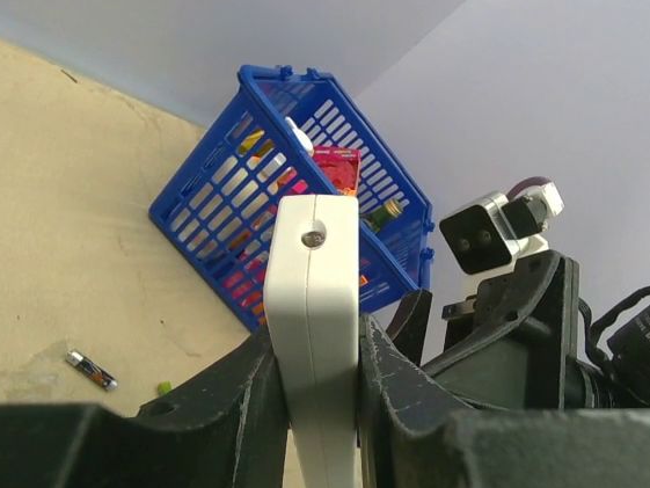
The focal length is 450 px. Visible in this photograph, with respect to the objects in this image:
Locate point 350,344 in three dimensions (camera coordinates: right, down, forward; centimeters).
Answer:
(0.6, 2.2, 10.0)

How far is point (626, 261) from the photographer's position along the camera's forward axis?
644 millimetres

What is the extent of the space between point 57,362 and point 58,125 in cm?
27.6

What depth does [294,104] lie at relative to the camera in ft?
2.435

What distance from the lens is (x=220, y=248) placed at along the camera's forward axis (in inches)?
19.83

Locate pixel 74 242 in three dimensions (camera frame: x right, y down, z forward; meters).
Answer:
(-0.229, -0.001, 0.425)

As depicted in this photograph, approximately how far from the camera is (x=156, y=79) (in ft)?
2.231

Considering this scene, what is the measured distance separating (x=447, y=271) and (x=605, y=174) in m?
0.288

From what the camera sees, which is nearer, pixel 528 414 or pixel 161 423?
pixel 528 414

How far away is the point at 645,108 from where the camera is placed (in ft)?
2.141

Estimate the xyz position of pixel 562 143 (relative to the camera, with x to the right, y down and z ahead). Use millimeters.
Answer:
(385, -163, 710)

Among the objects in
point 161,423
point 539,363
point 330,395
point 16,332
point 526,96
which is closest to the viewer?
point 161,423

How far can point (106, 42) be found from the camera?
0.601 metres

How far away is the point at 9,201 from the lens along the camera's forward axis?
1.309 ft

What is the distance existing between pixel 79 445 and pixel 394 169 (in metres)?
0.766

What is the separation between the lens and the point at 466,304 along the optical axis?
26.3 cm

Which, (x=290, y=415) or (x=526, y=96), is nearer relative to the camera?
(x=290, y=415)

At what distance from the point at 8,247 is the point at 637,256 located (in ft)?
2.503

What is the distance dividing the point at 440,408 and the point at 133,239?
0.466 meters

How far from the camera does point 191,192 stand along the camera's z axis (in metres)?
0.487

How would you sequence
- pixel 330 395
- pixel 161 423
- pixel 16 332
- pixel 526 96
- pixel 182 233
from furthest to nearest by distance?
pixel 526 96 > pixel 182 233 > pixel 16 332 > pixel 330 395 > pixel 161 423

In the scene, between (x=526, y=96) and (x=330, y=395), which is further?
(x=526, y=96)

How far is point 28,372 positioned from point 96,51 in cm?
44.8
